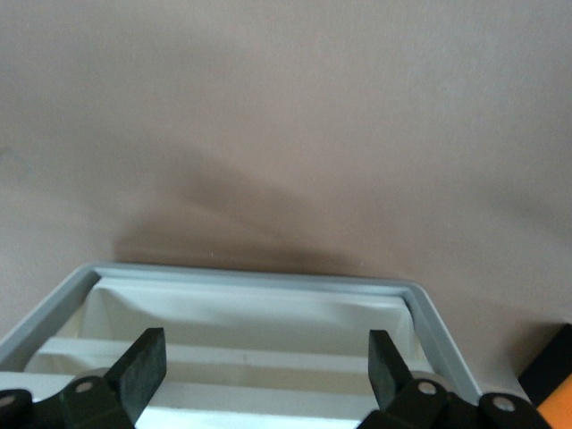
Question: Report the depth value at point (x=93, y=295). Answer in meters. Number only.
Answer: 0.270

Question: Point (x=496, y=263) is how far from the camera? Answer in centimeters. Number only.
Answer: 28.1

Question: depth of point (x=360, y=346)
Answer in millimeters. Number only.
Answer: 294

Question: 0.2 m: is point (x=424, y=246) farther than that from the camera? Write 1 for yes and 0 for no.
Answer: 1

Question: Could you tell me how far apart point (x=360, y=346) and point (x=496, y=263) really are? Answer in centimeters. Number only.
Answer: 13.1

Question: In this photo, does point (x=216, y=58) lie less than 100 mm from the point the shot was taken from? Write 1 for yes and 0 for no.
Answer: 0

